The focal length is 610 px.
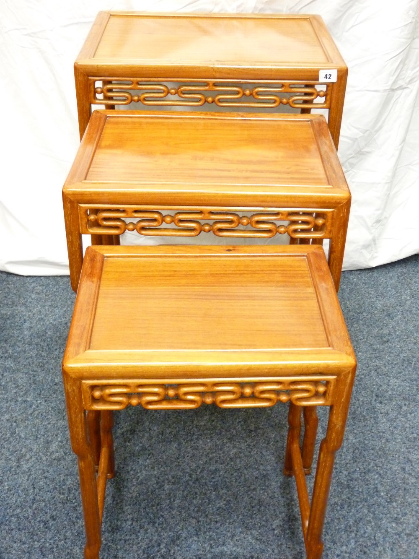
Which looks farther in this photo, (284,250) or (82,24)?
(82,24)

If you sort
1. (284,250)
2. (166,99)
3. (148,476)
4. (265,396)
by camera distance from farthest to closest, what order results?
(166,99) → (148,476) → (284,250) → (265,396)

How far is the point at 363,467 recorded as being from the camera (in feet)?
4.22

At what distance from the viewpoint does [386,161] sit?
1.67 meters

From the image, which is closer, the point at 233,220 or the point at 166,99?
the point at 233,220

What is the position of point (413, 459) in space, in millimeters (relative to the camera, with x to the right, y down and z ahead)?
(435, 384, 1308)

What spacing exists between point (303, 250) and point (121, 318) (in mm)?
332

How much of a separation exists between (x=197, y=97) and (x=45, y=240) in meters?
0.74

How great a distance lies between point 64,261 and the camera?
181 centimetres

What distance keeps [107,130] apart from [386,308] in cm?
94

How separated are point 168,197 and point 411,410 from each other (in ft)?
2.63

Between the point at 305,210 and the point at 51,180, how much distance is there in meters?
0.92

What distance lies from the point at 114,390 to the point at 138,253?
0.88 ft

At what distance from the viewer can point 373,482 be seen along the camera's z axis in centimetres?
126

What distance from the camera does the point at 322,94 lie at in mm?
1242

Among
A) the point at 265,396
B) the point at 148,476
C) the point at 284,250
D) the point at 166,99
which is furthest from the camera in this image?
the point at 166,99

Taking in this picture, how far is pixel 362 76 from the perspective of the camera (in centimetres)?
154

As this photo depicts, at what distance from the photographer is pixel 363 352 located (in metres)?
1.58

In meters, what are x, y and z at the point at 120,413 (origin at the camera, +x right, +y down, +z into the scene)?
(-0.21, 0.31, 1.41)

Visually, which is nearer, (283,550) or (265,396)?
(265,396)

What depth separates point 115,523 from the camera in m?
1.18

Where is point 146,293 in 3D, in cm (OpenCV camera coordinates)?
(-10, 2, 93)

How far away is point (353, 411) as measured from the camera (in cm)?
141
